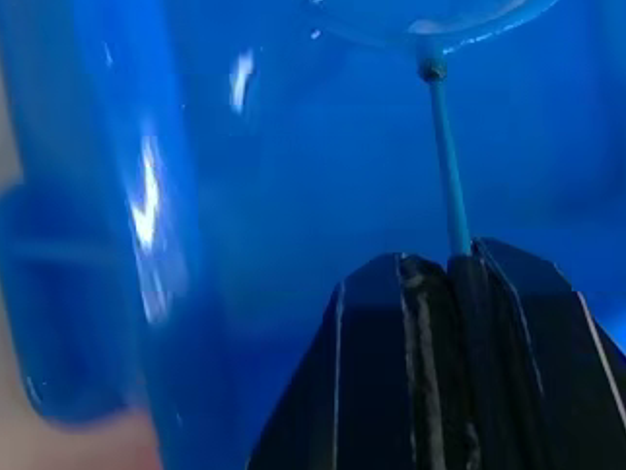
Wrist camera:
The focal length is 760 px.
distance camera to point <625, 86>: 23.2 cm
distance between point <625, 86> and point <327, 61>: 11.3 cm
point <360, 270> camera range: 8.1 cm
point <584, 109> z distance from camera: 22.8 cm
